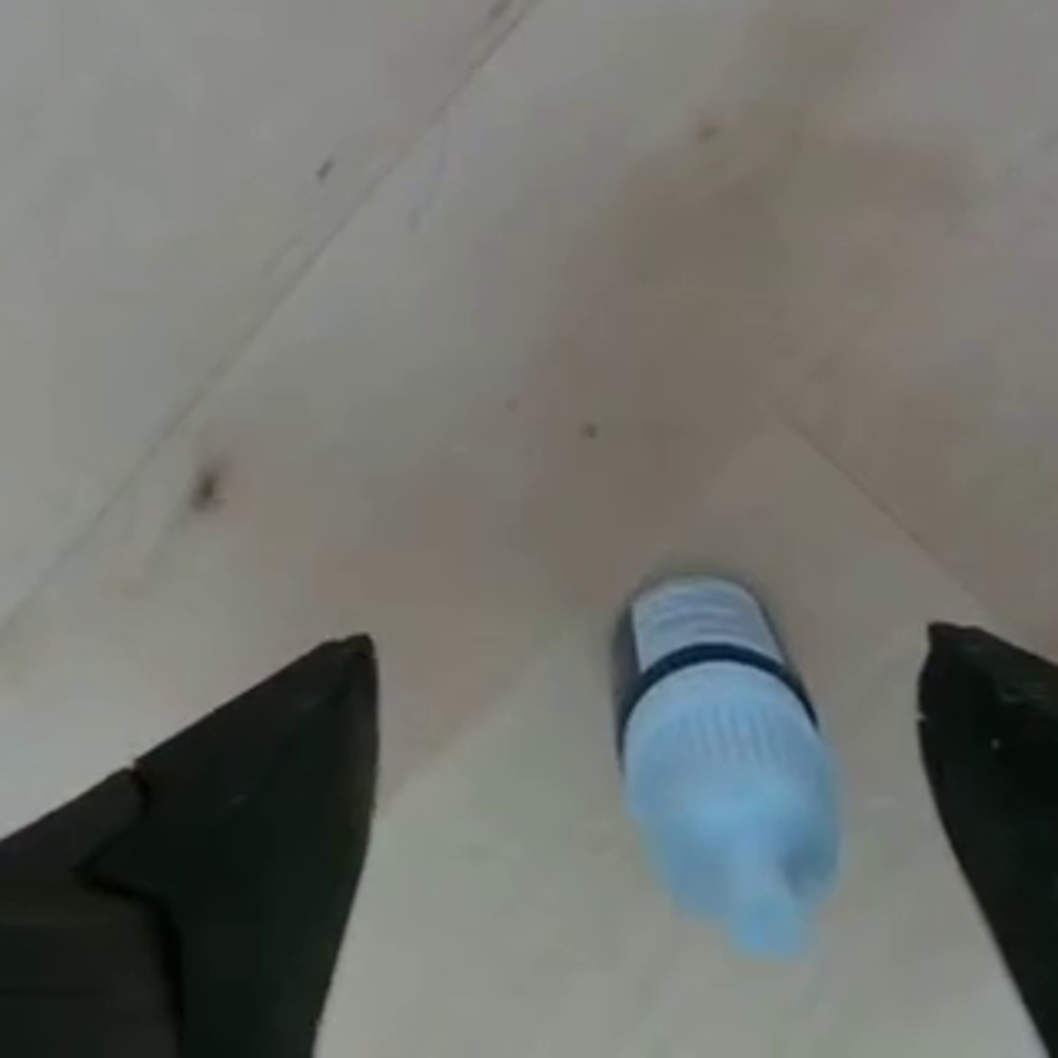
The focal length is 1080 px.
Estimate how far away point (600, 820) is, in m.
0.130
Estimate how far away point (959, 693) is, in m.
0.095
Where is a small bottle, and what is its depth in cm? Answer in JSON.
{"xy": [726, 773], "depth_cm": 8.8}
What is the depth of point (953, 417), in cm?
11.7
